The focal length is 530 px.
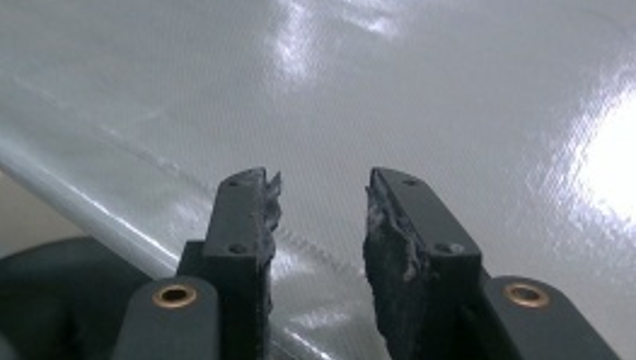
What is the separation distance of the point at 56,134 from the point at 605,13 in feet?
0.693

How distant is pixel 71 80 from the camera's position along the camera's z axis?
0.548 ft

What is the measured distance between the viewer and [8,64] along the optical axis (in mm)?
173

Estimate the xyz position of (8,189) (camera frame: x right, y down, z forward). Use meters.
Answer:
(-0.243, 0.008, 0.394)

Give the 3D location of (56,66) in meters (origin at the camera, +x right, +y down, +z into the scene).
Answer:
(-0.089, -0.039, 0.173)

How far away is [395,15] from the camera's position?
214mm

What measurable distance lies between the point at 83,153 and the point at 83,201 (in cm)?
2.5

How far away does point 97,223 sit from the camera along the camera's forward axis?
10.3cm

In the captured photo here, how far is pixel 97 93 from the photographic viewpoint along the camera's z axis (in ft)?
0.536

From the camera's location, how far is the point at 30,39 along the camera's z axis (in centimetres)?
18.7

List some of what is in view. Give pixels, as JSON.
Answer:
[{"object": "rack", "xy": [492, 51]}]

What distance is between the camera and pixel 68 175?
0.117 meters

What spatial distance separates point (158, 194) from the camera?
11.4 centimetres
